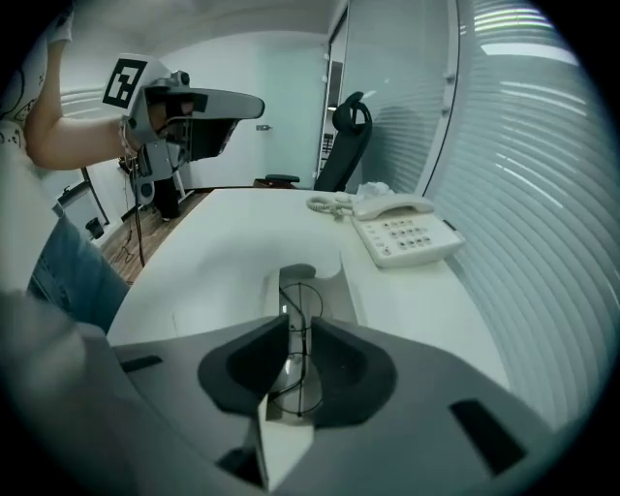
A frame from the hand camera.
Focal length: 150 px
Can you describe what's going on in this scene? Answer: A gripper's dark-padded jaws are in the foreground over a white table in an office-like room, with a corded telephone toward the right. On the left, a person in jeans is holding another grey gripper device with a black-and-white square marker on it. Behind the table are a dark chair, a pale door and glass panels, with horizontal slats along the right side.
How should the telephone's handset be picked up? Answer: Grip it around the middle and lift gently, minding the cord.
i need the depth for the white desk phone at (401, 232)
Answer in centimetres. Return JSON. Answer: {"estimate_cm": 24.3}
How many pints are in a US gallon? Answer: 8 pints
From where this photo was taken, how far away is the spot at (381, 300), in centimetres? Return JSON. Answer: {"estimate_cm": 18.1}
